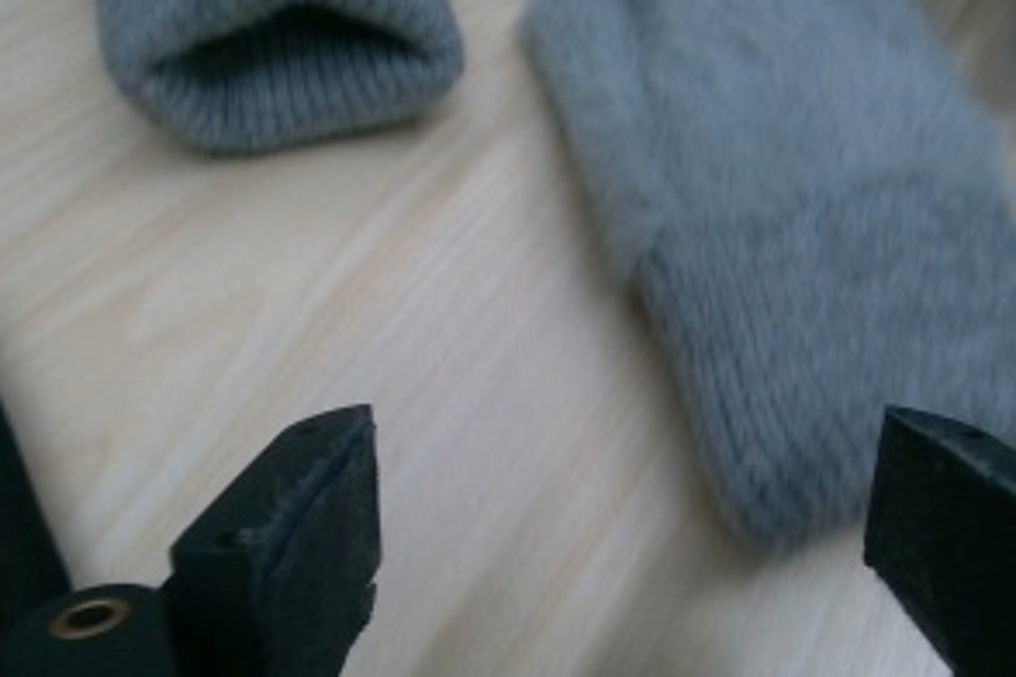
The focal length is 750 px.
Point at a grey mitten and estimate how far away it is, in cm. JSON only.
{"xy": [782, 136], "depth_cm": 16.5}
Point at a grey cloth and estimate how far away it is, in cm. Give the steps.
Location: (260, 70)
Edges: (108, 72), (461, 72)
Size in pixels = 461 − 108 = 353 px
True size ≈ 7.2 cm
Distance = focal length × true size / size in pixels = 750 × 7.2 / 353 = 15.3 cm
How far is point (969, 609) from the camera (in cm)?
7.9
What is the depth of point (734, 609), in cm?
13.5
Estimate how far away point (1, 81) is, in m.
0.187
